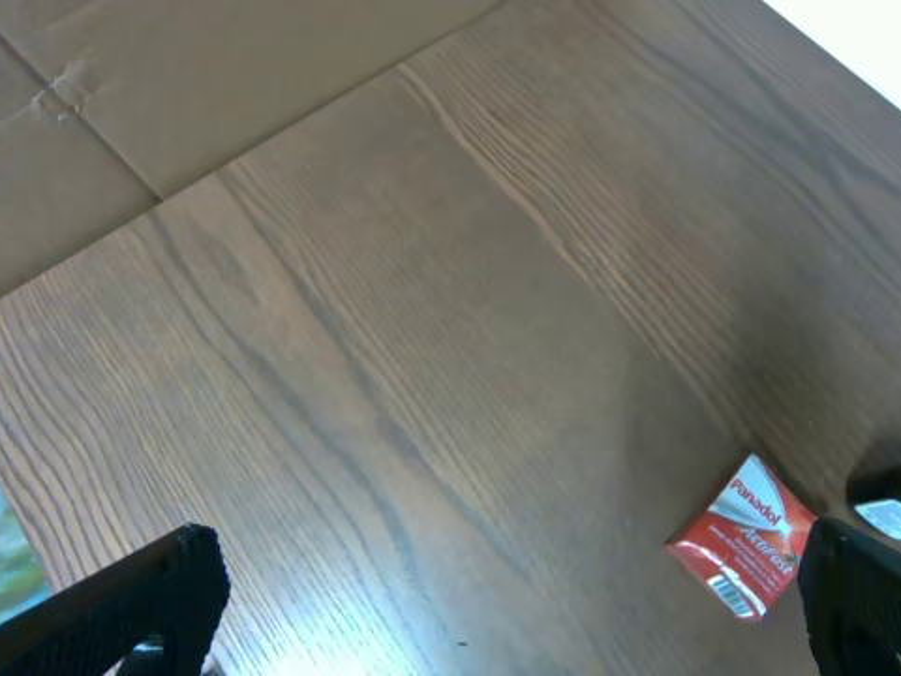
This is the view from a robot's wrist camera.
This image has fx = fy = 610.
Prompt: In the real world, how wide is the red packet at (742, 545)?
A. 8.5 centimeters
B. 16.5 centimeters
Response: A

